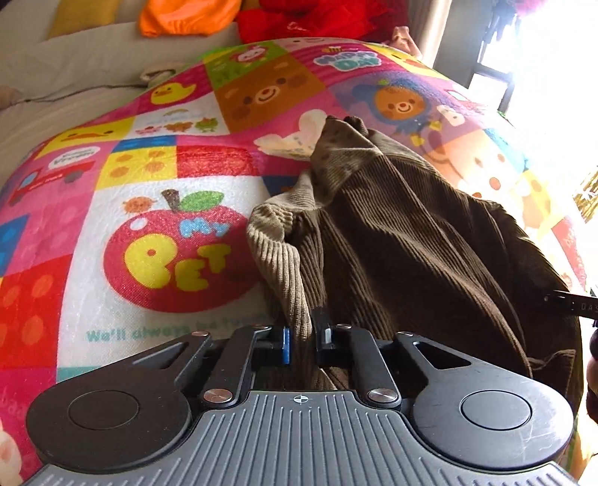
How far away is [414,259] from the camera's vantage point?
0.500 ft

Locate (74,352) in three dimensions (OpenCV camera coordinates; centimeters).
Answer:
(-13.7, 6.3, 11.9)

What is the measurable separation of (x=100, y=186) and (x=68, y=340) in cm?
17.8

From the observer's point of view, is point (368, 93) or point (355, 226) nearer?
point (355, 226)

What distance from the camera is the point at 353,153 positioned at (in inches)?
8.19

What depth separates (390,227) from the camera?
171 mm

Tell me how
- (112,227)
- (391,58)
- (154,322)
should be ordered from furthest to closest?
(391,58) → (112,227) → (154,322)

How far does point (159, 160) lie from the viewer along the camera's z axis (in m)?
0.287

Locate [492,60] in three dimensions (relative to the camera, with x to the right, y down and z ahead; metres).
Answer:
(1.973, -1.939, 1.867)

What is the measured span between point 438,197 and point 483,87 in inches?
125.07

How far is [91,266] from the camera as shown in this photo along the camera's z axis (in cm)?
16.5

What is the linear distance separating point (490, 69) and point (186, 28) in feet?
9.423

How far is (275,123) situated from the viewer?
1.451ft

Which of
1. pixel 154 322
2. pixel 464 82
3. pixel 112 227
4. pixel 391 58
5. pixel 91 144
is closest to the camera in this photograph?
pixel 154 322

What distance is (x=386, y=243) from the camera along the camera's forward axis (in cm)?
16.2

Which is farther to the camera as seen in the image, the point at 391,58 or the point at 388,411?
the point at 391,58

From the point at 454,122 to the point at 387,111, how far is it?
112 millimetres

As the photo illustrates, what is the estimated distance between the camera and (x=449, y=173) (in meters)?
0.353

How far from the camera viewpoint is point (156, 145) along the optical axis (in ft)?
1.059

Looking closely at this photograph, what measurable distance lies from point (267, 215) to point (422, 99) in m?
0.387

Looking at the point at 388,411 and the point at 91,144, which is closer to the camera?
the point at 388,411

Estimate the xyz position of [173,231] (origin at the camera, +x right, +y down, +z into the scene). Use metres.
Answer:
(-0.104, -0.013, 0.211)

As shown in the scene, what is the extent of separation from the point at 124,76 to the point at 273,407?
3.603 feet
